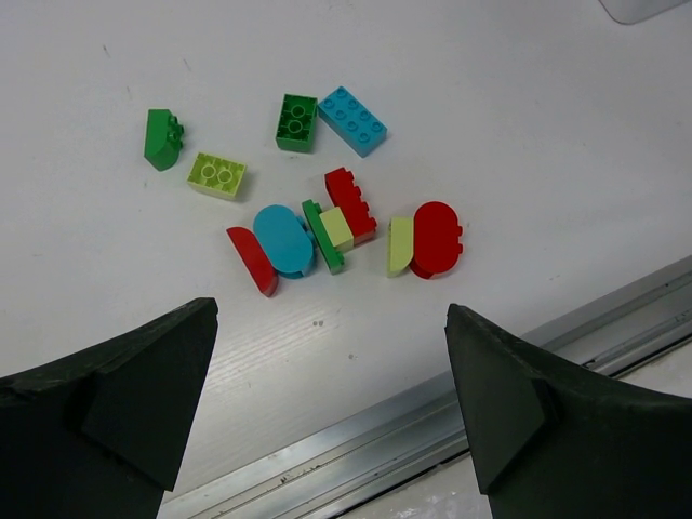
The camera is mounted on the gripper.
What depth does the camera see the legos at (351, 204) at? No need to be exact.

Approx. 37 cm.

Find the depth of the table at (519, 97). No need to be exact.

Approx. 42 cm.

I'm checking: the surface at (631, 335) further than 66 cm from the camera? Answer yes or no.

No.

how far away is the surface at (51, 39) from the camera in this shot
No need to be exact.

Approx. 44 cm.

